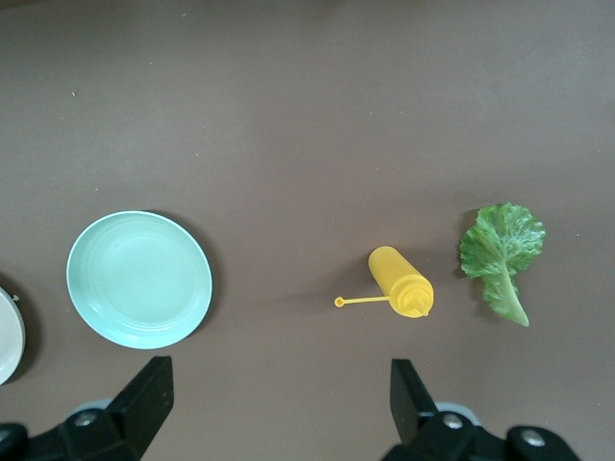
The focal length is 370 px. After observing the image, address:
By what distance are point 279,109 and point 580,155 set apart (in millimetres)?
416

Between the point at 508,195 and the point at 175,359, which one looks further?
the point at 175,359

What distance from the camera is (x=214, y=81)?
18.97 inches

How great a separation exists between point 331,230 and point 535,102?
1.058 ft

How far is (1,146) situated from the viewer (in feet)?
1.62

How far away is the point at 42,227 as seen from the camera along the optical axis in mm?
517

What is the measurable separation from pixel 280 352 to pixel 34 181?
420 millimetres

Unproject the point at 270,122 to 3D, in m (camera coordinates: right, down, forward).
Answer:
(-0.052, -0.145, 0.492)

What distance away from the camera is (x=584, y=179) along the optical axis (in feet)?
1.68

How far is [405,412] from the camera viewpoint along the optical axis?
125 mm

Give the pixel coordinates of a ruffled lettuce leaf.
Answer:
(503, 253)

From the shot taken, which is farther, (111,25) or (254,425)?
(254,425)

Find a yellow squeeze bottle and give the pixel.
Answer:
(403, 283)

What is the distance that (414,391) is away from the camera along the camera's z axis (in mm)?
121

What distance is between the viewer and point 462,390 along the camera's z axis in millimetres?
575

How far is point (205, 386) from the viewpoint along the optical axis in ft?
1.86

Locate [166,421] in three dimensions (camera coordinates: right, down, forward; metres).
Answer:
(-0.225, 0.297, 0.579)

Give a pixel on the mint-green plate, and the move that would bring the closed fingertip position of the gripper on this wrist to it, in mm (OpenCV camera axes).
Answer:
(139, 279), offset (-231, 7, 364)

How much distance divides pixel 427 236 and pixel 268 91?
0.963ft
